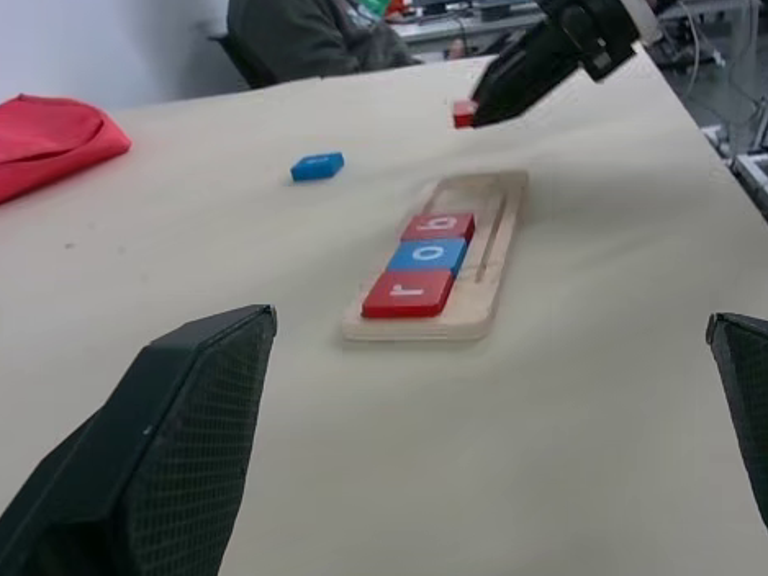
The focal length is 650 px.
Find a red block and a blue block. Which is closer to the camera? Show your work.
Red block: pixel (402, 295), depth ≈ 23.2 cm
Blue block: pixel (426, 254), depth ≈ 26.2 cm
Comparison: 23.2 < 26.2
Closer to the camera: red block
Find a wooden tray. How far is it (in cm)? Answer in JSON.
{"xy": [492, 197], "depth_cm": 31.6}
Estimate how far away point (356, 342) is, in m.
0.226
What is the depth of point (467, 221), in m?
0.287
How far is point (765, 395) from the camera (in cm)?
8.4
